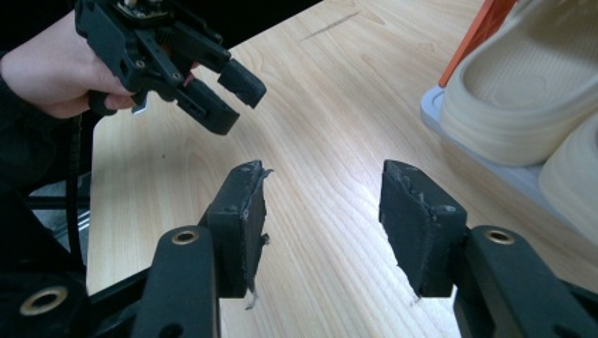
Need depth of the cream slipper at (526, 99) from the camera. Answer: ~8.0 in.
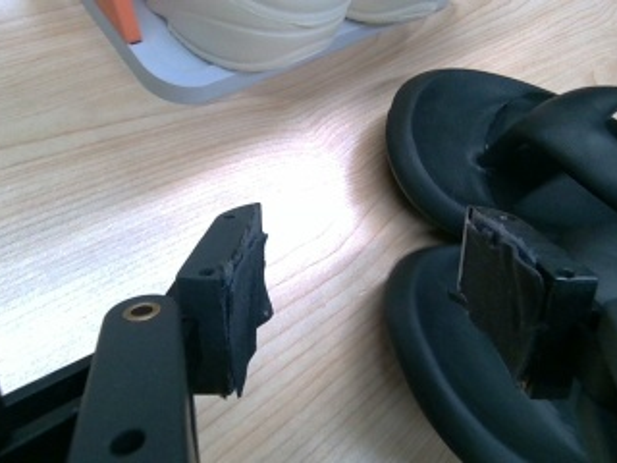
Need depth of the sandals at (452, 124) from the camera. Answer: ~8.9 in.
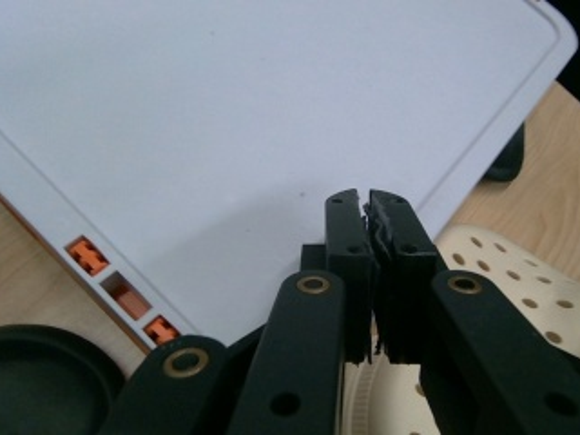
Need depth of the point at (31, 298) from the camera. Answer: ~9.7 in.
